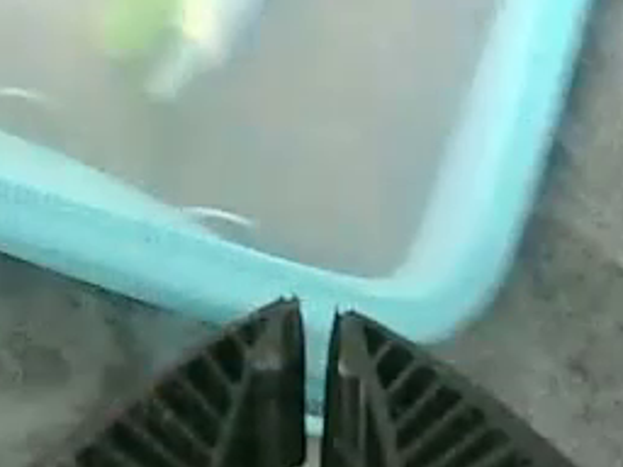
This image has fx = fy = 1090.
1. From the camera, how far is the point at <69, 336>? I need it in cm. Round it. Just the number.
21
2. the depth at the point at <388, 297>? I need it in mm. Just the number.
205
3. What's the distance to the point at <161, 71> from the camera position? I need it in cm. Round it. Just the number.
21
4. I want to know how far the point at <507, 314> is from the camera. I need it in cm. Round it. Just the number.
21
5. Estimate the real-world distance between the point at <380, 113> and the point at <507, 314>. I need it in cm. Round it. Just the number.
5
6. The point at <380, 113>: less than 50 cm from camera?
yes
